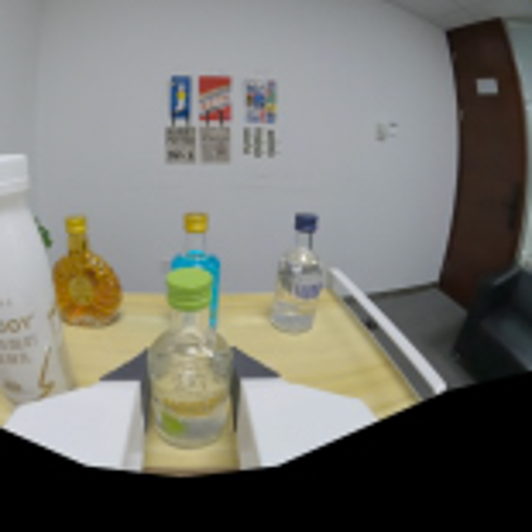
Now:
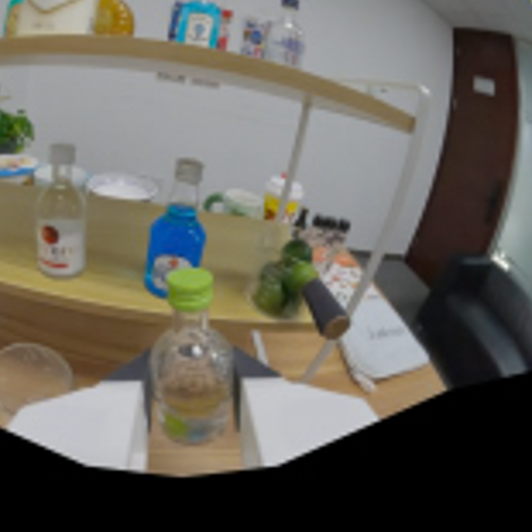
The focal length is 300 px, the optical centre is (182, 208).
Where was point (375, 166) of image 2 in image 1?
[397, 204]
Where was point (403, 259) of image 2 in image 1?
[436, 285]
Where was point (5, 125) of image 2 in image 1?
hidden
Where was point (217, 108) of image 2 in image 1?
[232, 181]
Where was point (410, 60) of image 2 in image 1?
[413, 82]
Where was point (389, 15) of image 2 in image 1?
[384, 39]
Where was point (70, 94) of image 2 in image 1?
[82, 187]
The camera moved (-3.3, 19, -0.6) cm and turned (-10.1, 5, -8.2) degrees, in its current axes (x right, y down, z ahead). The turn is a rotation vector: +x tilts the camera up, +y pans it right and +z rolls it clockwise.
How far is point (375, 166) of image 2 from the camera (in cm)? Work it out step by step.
Same point in image 1: (397, 204)
Lens distortion: too large to triangulate
Depth by eye: about 205.2 cm
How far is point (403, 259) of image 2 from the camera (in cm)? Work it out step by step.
Same point in image 1: (436, 285)
Lens distortion: too large to triangulate
Depth by eye: about 241.5 cm
